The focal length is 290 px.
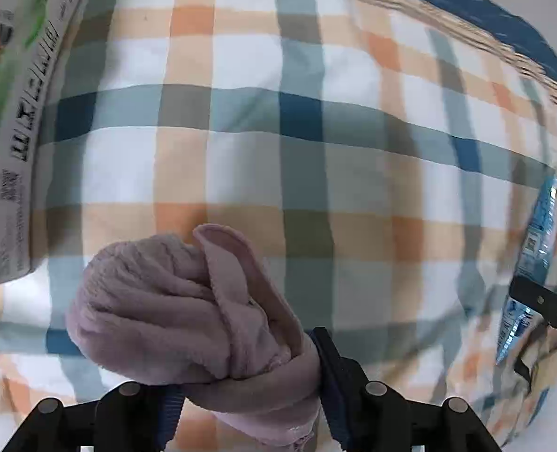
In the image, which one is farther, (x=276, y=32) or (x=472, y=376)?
(x=472, y=376)

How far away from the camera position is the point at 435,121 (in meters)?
0.18

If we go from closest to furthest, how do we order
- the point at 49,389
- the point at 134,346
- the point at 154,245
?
the point at 134,346, the point at 154,245, the point at 49,389

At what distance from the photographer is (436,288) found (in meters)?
0.18

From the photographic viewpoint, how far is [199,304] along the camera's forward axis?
7.0cm

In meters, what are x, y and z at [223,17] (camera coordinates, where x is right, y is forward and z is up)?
(-0.031, 0.148, 0.137)

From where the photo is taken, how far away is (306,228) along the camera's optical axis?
0.521 ft

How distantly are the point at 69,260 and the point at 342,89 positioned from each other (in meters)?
0.19

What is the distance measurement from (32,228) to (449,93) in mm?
305

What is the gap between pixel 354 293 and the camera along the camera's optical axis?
16.5 cm

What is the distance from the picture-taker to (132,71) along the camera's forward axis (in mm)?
135

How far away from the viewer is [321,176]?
161mm

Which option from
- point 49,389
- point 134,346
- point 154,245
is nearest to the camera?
point 134,346

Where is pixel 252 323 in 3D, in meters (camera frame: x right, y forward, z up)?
(-0.007, 0.076, -0.027)

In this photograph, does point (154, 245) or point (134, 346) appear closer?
point (134, 346)

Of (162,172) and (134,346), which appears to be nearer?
(134,346)

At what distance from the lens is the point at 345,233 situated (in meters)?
0.16

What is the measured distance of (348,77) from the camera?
0.17 meters

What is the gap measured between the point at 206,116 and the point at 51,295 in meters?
0.13

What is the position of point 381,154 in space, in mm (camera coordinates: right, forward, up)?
(66, 171, 46)

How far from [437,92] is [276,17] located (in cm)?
13.1

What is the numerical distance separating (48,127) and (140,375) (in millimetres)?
152

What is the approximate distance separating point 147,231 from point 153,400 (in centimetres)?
9.2
